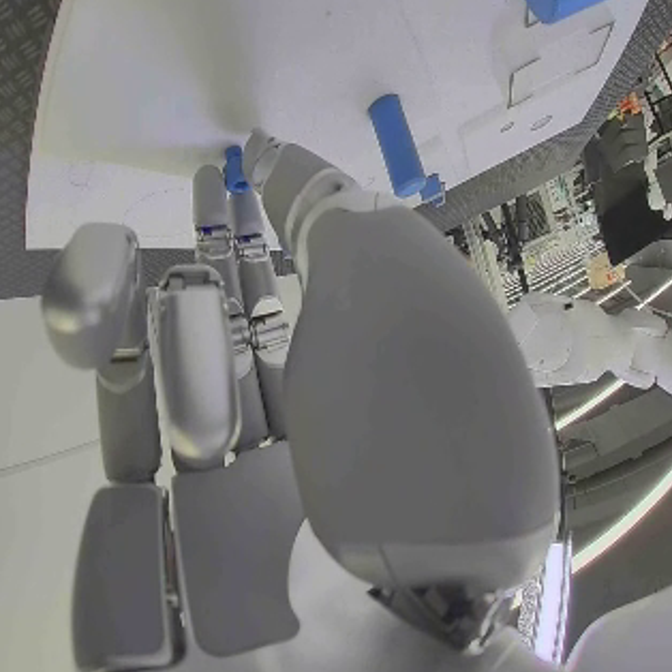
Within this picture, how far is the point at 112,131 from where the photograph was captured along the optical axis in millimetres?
80

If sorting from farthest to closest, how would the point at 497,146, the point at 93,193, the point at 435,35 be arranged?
1. the point at 497,146
2. the point at 93,193
3. the point at 435,35

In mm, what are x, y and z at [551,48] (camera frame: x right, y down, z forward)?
(114, -109, 91)

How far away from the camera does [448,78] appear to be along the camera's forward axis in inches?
4.83

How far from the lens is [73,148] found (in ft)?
0.24

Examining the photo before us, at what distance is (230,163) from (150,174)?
0.05 metres

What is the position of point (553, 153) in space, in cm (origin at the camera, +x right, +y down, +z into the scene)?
(34.0, -20.5, 33.0)

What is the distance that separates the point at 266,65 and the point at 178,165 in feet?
0.22

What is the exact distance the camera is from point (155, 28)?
5.3 centimetres

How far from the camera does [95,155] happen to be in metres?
0.09

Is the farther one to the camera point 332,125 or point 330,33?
point 332,125

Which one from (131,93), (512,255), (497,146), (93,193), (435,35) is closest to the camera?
(131,93)

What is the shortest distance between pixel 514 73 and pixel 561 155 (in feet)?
1.32

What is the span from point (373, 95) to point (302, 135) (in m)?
0.04

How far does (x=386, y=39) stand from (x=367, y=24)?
0.01m

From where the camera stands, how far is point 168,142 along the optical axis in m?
0.10

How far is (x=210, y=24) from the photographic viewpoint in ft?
0.20

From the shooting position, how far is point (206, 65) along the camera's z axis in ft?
0.24

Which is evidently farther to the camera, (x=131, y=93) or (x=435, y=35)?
(x=435, y=35)

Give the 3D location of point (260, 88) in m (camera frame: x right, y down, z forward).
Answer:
(-0.030, -0.078, 0.093)

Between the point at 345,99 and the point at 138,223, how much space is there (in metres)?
0.15

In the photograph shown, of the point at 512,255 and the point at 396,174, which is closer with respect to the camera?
the point at 396,174

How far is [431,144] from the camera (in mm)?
194
